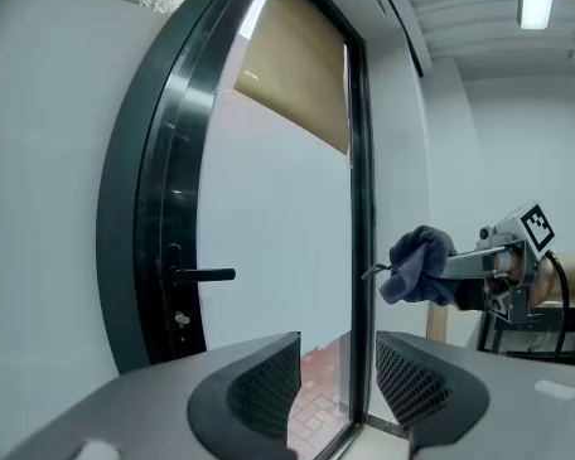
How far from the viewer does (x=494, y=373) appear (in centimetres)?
2.5

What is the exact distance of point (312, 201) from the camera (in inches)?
26.93

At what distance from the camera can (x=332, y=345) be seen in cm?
83.6

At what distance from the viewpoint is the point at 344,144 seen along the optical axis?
834 millimetres

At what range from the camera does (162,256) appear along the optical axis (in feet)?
1.114

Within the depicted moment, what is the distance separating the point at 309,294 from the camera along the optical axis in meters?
0.656

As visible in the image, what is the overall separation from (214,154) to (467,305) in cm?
57.8

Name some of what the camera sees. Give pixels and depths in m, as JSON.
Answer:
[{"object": "handle", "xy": [202, 275], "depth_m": 0.363}, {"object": "cloth", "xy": [420, 264], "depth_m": 0.179}]

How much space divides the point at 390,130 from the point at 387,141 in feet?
0.227

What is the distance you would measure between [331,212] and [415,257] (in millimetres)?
586

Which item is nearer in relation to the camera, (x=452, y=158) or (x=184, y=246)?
(x=184, y=246)

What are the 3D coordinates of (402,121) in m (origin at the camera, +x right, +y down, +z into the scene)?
(0.569, -0.590, 0.811)

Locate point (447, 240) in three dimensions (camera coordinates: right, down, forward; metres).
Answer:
(0.187, 0.009, 0.176)

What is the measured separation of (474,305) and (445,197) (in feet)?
4.189

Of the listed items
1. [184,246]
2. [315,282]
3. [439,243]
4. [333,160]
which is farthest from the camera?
[333,160]

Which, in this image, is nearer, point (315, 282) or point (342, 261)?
point (315, 282)

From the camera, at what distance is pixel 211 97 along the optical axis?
42.6cm

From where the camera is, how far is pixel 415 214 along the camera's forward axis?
0.751 meters
